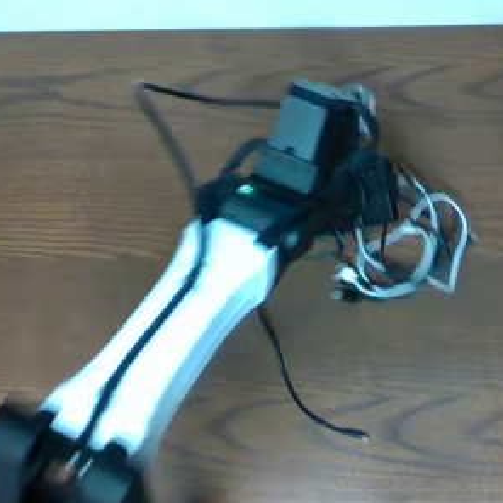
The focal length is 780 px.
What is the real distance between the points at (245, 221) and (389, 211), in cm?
18.8
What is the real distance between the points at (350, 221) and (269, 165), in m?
0.123
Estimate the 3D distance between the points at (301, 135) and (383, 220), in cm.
14.2
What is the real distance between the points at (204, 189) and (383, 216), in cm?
18.5
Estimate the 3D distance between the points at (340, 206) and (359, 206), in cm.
3.2
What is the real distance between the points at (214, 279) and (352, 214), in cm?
21.2
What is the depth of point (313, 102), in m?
0.577
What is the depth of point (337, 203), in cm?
66.2
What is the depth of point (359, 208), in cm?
69.6
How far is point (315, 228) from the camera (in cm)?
60.1
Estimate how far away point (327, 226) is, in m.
0.673
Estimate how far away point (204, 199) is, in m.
0.555
